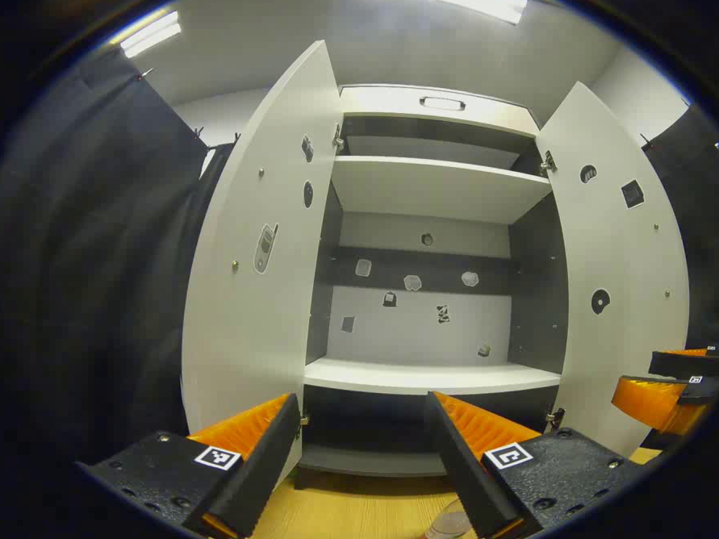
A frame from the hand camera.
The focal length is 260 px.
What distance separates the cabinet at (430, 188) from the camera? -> About 53.9 cm
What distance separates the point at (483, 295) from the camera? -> About 64.2 cm
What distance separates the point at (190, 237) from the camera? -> About 86.5 cm
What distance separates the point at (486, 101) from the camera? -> About 46.0 cm
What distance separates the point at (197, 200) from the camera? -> About 91.5 cm
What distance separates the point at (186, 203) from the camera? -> About 88.1 cm
